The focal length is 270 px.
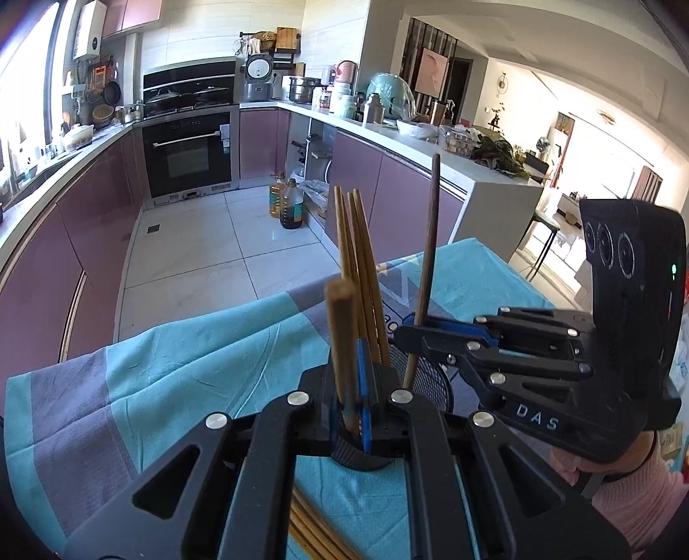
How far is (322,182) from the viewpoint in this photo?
159.2cm

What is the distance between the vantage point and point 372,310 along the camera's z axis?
0.15 metres

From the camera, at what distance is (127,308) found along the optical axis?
103.8 centimetres

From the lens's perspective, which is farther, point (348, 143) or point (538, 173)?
point (538, 173)

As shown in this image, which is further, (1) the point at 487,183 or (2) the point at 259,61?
(2) the point at 259,61

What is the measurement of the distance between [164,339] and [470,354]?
0.967 feet

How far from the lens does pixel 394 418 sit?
0.07m

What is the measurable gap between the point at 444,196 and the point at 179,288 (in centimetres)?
131.7

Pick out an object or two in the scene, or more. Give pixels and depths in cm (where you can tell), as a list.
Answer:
- pink sleeve (637, 496)
- light brown chopstick (340, 340): 6.7 cm
- holder (431, 379)
- cloth (172, 366): 22.2 cm
- dark chopstick (431, 241)

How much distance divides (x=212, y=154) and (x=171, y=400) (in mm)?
2171

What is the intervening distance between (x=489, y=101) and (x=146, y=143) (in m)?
4.83

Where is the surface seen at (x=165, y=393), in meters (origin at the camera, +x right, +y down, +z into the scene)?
(-0.180, 0.114, 0.199)

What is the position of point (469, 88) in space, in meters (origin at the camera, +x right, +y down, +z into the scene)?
(1.997, -3.091, 3.160)

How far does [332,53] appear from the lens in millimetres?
1467

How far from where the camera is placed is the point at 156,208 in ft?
5.80

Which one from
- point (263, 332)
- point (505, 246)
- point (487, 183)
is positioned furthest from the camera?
point (505, 246)

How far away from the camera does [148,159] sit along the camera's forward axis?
4.882 feet

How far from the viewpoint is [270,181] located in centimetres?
223.0
